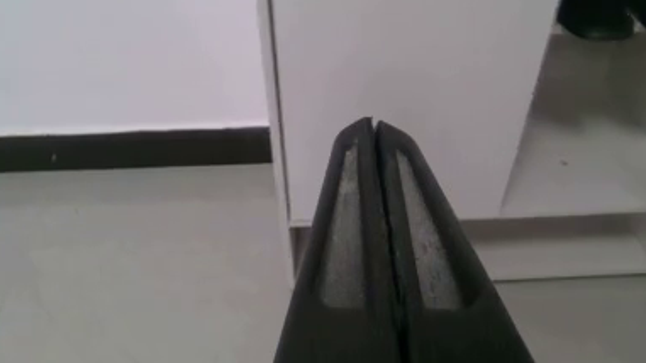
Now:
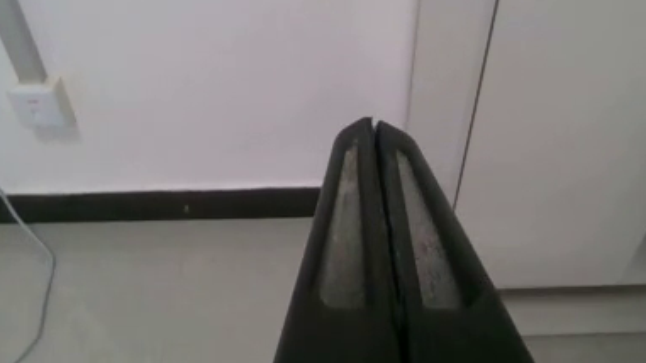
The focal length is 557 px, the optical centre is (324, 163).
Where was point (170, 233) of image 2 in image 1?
[30, 184]
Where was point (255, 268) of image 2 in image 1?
[117, 218]
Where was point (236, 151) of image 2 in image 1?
[93, 88]
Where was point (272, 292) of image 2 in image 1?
[131, 243]
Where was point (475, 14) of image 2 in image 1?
out of view
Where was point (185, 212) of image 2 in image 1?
[49, 161]
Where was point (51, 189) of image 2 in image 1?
out of view
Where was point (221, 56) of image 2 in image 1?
out of view
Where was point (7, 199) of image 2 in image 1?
out of view
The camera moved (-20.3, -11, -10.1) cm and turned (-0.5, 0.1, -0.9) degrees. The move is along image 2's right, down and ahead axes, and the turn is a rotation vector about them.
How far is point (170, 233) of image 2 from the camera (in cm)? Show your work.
In image 1: (30, 184)
Lens distortion: small
Corrected for the turn = (30, 184) rotated by (0.5, -0.1, 0.9) degrees = (29, 175)
Parallax in x = 29 - 170 = -141 px
Pixels from centre = 29 - 324 = -295 px
Depth = (focal length * move right - pixels from centre * move ahead) / parallax = (557 * (-20.3) - (-295) * (-10.1)) / (-141) = (-11307.1 - 2979.5) / (-141) = -14286.6 / (-141) = 101.3 cm
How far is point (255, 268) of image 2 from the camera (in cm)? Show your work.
In image 1: (117, 218)
Lens distortion: small
Corrected for the turn = (117, 218) rotated by (0.5, -0.1, 0.9) degrees = (115, 210)
Parallax in x = 115 - 255 = -140 px
Pixels from centre = 115 - 324 = -209 px
Depth = (focal length * move right - pixels from centre * move ahead) / parallax = (557 * (-20.3) - (-209) * (-10.1)) / (-140) = (-11307.1 - 2110.9) / (-140) = -13418 / (-140) = 95.8 cm
